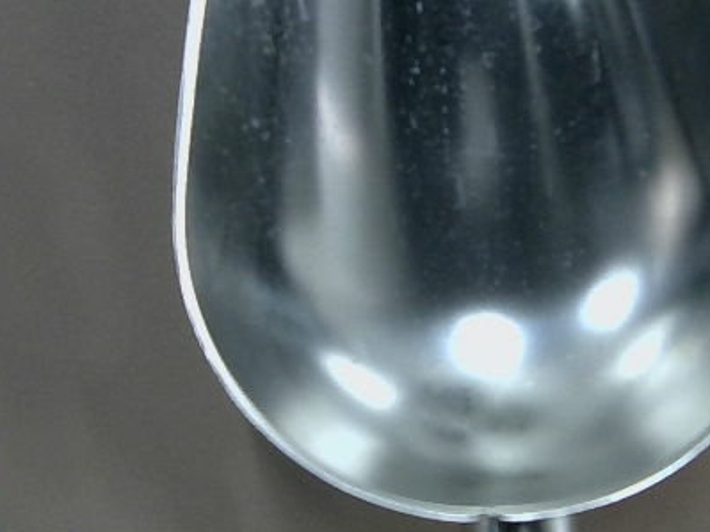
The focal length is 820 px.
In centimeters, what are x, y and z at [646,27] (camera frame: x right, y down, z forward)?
(5.8, -4.8, 16.2)

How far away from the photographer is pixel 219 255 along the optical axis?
16.3 cm

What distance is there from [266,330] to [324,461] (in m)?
0.028

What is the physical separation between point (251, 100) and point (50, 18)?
0.155ft

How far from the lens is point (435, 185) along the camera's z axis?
16.5 cm

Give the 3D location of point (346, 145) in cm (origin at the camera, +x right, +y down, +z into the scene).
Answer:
(-0.2, -2.4, 16.6)

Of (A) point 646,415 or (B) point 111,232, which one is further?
(B) point 111,232

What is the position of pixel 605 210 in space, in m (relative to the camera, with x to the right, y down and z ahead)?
(0.050, -0.011, 0.162)

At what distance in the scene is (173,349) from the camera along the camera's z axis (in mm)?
177

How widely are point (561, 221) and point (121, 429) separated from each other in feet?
0.337

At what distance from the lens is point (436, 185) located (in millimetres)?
165

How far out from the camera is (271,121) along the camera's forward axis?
167 mm

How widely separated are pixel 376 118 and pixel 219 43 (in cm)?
3.4

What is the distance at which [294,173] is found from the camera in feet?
0.548

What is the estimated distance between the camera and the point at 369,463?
0.500ft

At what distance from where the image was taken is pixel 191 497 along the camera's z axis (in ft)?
0.587

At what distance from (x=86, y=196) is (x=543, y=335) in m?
0.099

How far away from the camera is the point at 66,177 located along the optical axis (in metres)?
0.178

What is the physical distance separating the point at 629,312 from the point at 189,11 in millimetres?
108

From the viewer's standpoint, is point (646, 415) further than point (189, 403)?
No

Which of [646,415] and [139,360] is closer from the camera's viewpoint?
[646,415]
